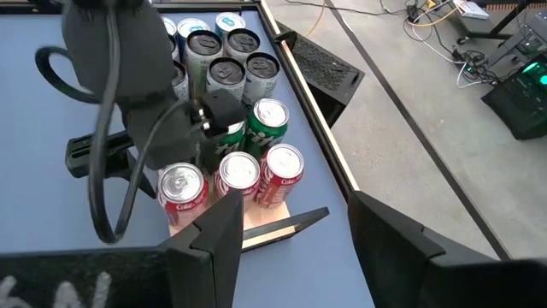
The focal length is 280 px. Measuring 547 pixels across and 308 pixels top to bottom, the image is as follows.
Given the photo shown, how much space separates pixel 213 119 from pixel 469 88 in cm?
263.2

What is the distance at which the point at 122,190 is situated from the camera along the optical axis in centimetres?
47.8

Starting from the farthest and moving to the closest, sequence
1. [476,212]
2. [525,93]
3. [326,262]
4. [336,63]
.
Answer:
[525,93]
[476,212]
[336,63]
[326,262]

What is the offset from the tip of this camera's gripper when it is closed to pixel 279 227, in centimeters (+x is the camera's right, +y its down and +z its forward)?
(-0.7, 6.7, 22.6)

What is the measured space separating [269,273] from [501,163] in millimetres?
2132

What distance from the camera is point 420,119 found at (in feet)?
6.448

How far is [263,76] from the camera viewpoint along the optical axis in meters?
0.419

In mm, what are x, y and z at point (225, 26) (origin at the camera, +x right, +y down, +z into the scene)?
(-89, -223, 479)

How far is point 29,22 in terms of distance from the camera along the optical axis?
1.980 feet

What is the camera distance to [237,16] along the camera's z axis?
50.0 centimetres

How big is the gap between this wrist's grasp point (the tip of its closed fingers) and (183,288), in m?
0.065

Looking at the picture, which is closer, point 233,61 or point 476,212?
point 233,61

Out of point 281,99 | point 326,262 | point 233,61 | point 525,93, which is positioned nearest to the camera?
point 233,61

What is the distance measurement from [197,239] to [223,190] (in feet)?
1.034

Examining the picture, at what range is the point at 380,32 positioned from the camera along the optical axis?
241.3 cm

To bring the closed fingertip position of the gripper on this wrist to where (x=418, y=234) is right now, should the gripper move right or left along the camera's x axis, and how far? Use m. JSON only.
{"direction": "right", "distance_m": 0.025}

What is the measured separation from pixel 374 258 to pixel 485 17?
357.5cm

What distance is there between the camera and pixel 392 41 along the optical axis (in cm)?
238.6

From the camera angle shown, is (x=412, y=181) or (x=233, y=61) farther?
(x=412, y=181)

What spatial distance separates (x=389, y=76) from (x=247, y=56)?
1986 millimetres

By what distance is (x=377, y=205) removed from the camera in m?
0.089

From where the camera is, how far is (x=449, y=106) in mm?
2110

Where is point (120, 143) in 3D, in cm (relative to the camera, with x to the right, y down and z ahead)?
(-16.1, -1.3, 28.3)

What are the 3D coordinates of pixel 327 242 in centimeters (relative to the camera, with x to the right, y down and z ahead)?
(9.4, 16.1, 51.4)

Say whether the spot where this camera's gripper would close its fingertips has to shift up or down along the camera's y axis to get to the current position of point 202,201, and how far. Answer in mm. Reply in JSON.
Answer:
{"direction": "down", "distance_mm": 42}

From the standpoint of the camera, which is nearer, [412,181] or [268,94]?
[268,94]
